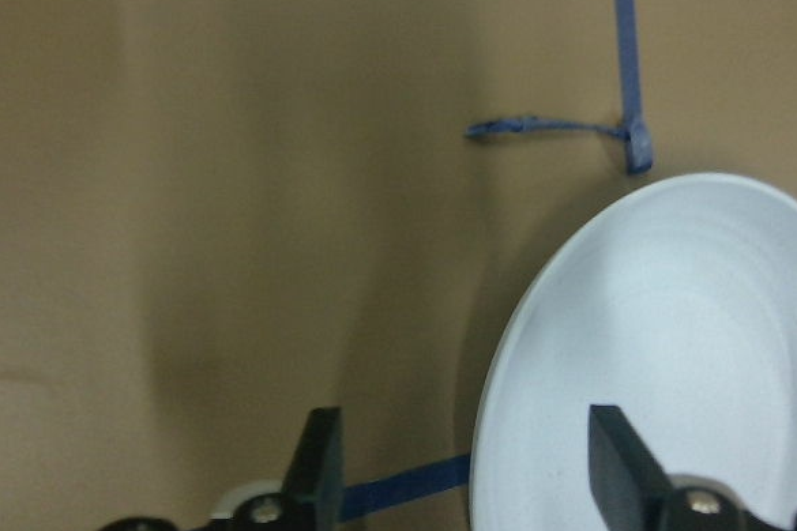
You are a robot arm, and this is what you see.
Relative to the claw's center line in the wrist camera, how far up or down is the plate at (691, 309)? -> Seen from the wrist camera, the plate at (691, 309) sits off the gripper axis vertically, at 7 millimetres up.
How far does the plate at (691, 309) lie from the point of view of this shot? -> As far as I can tell, the plate at (691, 309) is 253 millimetres from the camera.
how much do we shift the wrist sideways to center the fingers on the plate at (691, 309) -> Laterally, the plate at (691, 309) lies away from the gripper tips by 98 millimetres to the right.
